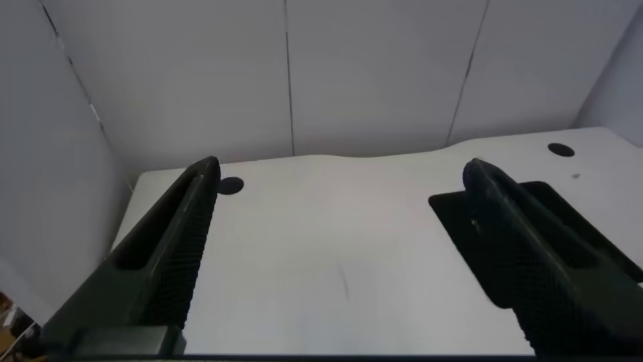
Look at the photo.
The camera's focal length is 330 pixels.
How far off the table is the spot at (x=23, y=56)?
296 mm

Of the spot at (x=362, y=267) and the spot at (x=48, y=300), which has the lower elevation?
the spot at (x=362, y=267)

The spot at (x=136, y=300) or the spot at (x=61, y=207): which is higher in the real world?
the spot at (x=136, y=300)

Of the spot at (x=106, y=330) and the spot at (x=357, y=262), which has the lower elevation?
the spot at (x=357, y=262)

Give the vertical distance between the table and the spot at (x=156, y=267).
391 mm

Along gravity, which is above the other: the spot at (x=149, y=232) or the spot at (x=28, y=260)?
the spot at (x=149, y=232)

